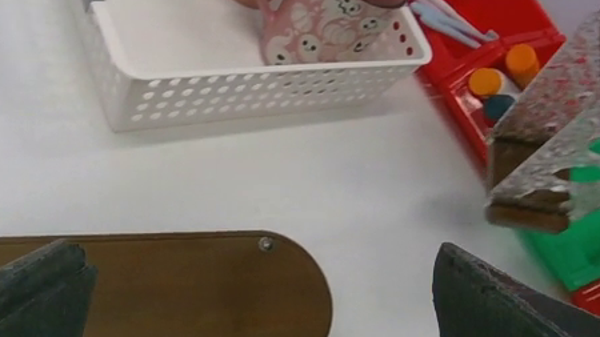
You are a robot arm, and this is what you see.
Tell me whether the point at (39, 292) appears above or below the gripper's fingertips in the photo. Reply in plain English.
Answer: In the photo, the point at (39, 292) is below the gripper's fingertips.
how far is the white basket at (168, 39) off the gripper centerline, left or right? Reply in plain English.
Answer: The lateral shift required before the jaws line up with the white basket at (168, 39) is 9.3 cm to the left.
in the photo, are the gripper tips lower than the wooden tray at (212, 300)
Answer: No.
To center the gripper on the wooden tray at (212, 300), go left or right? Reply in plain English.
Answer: Horizontally, the wooden tray at (212, 300) is offset from the gripper to the left.
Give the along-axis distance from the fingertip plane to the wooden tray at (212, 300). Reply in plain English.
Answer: Depth-wise, along the approach, the wooden tray at (212, 300) lies in front of the fingers by 10.0 cm.
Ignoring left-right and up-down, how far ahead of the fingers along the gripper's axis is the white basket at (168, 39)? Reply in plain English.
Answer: Moving straight along its axis, the tool tip reaches the level of the white basket at (168, 39) after 33.2 cm.
